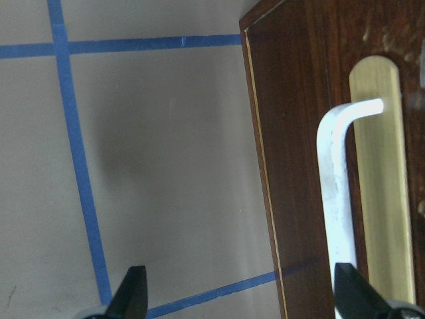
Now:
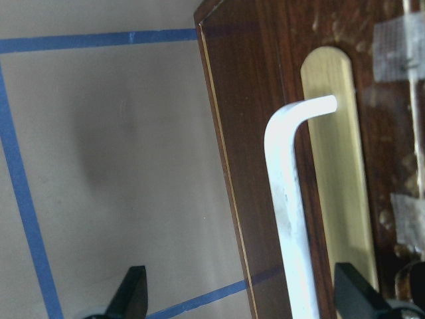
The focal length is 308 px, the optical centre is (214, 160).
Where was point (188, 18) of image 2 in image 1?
[234, 25]
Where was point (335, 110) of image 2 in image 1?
[381, 112]
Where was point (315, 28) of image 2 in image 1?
[365, 39]
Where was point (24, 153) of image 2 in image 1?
[86, 143]
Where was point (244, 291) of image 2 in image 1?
[274, 282]
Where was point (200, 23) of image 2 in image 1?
[245, 29]
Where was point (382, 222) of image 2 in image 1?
[420, 211]
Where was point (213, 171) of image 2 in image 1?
[250, 167]
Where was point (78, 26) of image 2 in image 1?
[137, 31]
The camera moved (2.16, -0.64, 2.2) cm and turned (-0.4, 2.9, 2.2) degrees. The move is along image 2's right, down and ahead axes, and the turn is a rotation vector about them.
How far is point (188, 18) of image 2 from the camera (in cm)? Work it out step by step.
Match in image 1: (234, 25)
Lens distortion: small
Without the rotation = (234, 25) rotated by (0.4, -2.9, -2.2) degrees = (213, 22)
Shift in x = 213 - 188 = 25 px
Pixels from centre = 213 - 214 = -1 px
Depth = (focal length * move right - pixels from centre * move ahead) / shift = (308 * 2.16 - (-1) * 2.2) / 25 = (665.28 - (-2.2)) / 25 = 667.48 / 25 = 26.7 cm
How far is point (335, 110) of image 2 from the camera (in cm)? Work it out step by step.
Match in image 1: (381, 112)
Lens distortion: small
Without the rotation = (381, 112) rotated by (0.4, -2.9, -2.2) degrees = (360, 105)
Shift in x = 360 - 335 = 25 px
Pixels from centre = 360 - 214 = 146 px
Depth = (focal length * move right - pixels from centre * move ahead) / shift = (308 * 2.16 - 146 * 2.2) / 25 = (665.28 - 321.2) / 25 = 344.08 / 25 = 13.8 cm
